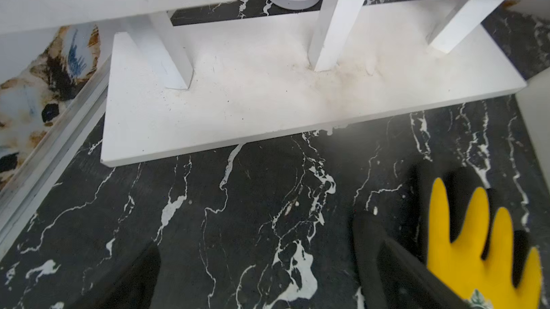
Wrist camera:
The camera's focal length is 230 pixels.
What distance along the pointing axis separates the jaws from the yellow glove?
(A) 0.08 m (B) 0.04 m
B
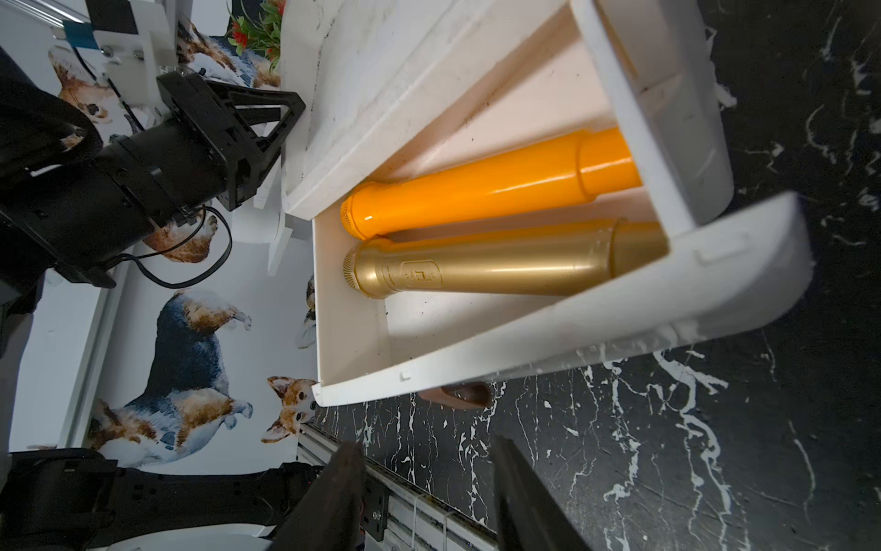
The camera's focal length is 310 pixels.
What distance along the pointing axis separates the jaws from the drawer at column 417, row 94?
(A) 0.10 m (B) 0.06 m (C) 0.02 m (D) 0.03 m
A
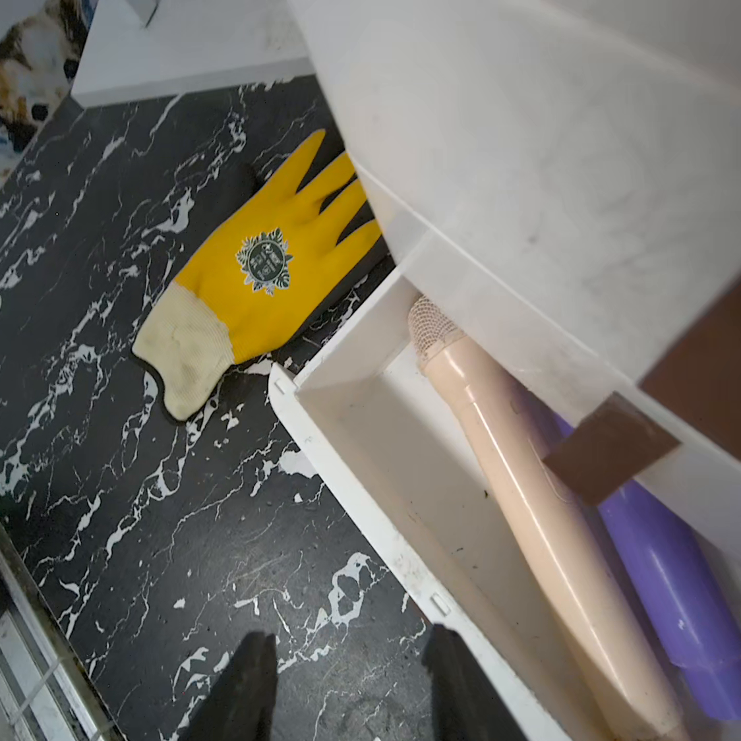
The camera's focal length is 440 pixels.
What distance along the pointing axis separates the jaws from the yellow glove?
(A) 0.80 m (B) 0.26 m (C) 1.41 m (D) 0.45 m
B
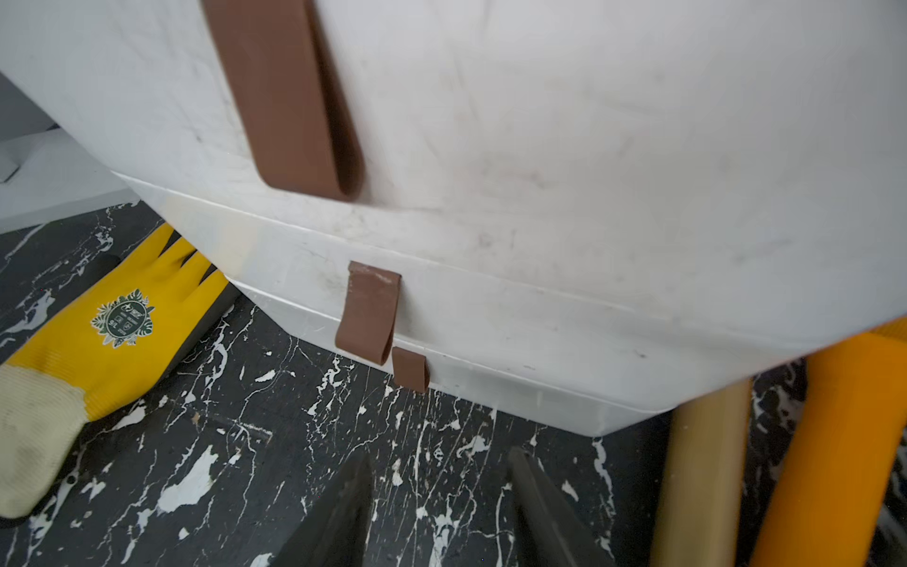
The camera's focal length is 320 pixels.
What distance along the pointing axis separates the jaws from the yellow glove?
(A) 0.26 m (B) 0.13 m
B
